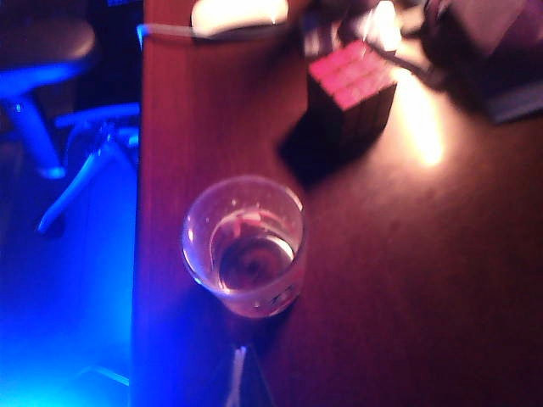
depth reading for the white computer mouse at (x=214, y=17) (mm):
446
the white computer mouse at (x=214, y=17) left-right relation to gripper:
left
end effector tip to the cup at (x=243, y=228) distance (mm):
210
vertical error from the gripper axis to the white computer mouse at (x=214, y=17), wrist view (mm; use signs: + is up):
+30
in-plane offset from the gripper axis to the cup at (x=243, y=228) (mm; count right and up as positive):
(-21, -95)
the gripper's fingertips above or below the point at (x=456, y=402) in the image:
above
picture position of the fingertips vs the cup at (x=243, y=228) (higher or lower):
lower
